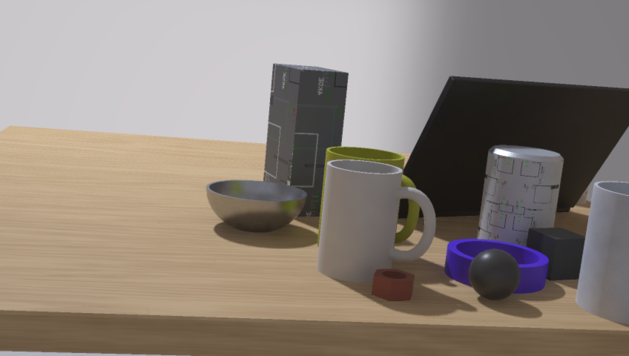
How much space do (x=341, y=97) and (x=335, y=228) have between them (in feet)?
0.825

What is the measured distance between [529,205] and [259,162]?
558 mm

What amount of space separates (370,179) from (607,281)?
0.210m

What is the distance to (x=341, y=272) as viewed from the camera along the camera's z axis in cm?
69.3

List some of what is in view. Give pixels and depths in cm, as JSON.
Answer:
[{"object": "can", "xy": [518, 193], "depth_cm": 78.6}, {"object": "nut", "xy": [393, 285], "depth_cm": 64.9}]

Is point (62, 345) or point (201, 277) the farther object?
point (201, 277)

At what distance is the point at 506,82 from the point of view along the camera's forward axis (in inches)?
34.21

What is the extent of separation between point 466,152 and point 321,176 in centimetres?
16.8

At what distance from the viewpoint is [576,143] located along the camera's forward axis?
0.993 m

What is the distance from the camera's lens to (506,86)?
87.0 cm

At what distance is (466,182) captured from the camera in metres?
0.959

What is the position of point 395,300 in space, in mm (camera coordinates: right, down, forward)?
(66, 99, 652)

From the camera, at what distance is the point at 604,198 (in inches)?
25.84

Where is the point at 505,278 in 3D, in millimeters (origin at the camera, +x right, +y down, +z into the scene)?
(156, 82, 658)

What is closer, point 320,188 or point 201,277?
point 201,277

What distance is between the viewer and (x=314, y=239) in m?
0.823

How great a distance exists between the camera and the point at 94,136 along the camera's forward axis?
135.9 centimetres
